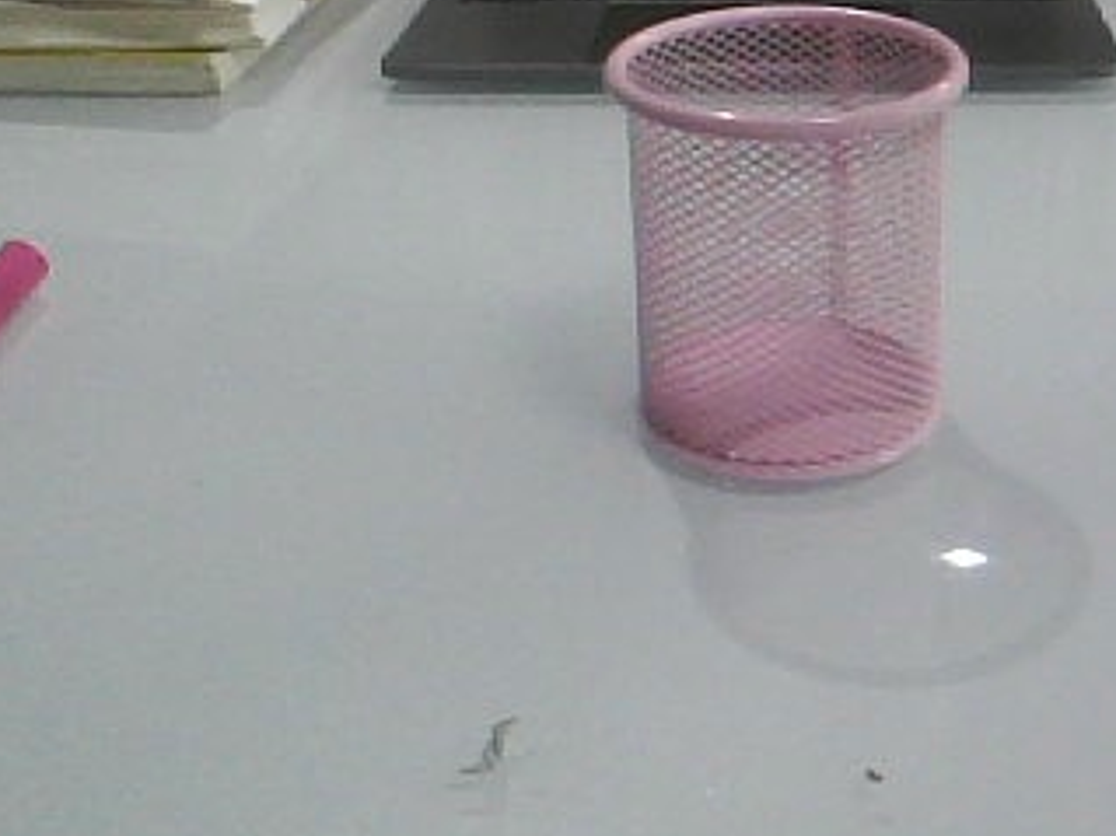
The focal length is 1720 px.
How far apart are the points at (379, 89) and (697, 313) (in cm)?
33.4
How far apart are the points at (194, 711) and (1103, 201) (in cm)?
35.3
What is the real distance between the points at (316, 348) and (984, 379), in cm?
19.5
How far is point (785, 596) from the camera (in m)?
0.394
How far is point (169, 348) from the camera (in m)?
0.507
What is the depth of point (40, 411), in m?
0.473
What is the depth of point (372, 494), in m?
0.433
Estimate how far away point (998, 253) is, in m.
0.565
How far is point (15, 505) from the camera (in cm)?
42.9
